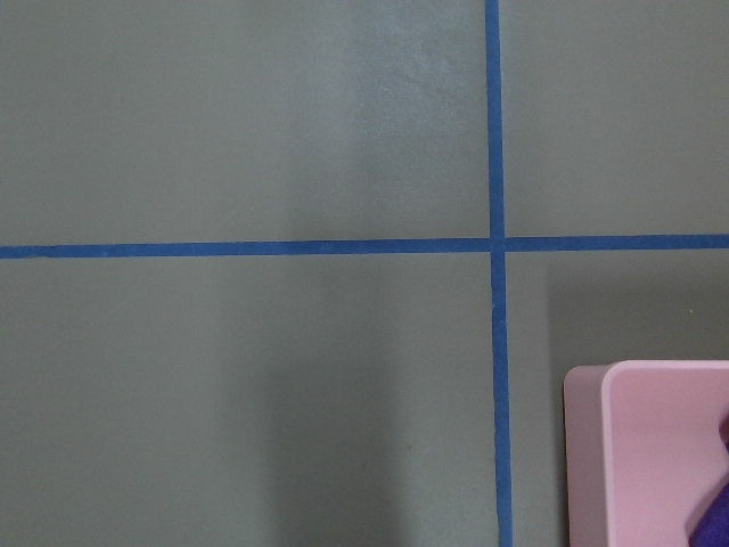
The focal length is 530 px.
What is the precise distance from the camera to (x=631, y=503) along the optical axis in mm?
338

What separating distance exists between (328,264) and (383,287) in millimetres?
43

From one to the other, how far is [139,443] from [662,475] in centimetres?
35.5

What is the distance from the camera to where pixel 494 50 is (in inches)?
15.07

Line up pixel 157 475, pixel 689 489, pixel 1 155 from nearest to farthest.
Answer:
pixel 689 489 < pixel 157 475 < pixel 1 155

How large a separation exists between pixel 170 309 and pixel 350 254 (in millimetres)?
138

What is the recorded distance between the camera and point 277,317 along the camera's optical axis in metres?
0.38

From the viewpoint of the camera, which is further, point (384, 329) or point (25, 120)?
point (25, 120)

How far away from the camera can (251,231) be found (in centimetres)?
38.6

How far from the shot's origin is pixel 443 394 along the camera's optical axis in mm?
360

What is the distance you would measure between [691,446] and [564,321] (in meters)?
0.11

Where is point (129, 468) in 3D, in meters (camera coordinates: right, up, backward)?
(-0.169, -0.141, -0.375)

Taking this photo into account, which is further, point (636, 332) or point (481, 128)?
point (481, 128)

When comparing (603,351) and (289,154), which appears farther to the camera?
(289,154)

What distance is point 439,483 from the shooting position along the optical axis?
1.164 feet

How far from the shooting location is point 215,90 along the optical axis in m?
0.40

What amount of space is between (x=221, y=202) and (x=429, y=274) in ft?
0.53

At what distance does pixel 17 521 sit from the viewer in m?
0.38

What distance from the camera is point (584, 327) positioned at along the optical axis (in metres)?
0.36

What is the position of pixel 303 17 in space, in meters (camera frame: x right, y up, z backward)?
(-0.047, 0.193, -0.400)

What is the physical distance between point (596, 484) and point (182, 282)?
11.66 inches

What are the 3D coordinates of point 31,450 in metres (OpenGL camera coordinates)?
(-0.245, -0.131, -0.384)

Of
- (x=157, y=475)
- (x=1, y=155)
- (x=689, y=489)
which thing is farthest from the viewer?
(x=1, y=155)
